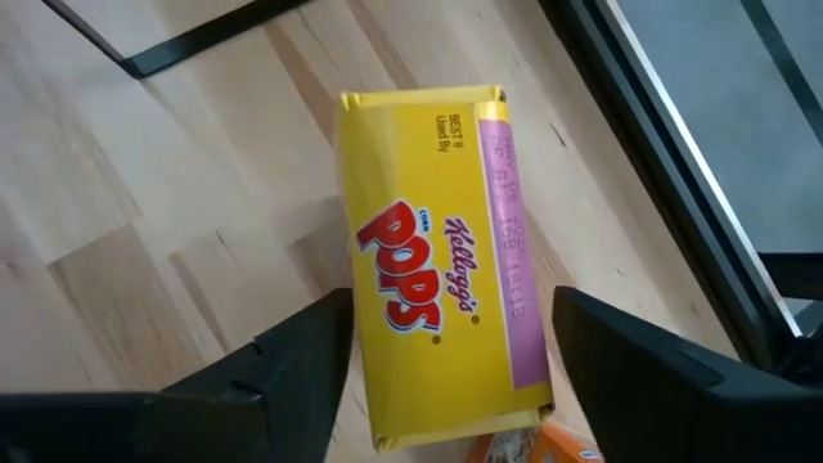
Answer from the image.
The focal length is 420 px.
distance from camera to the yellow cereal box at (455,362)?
roughly 3.3 in
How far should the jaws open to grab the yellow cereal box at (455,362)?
roughly 1.4 in
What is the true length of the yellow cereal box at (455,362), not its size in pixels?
roughly 2.8 in
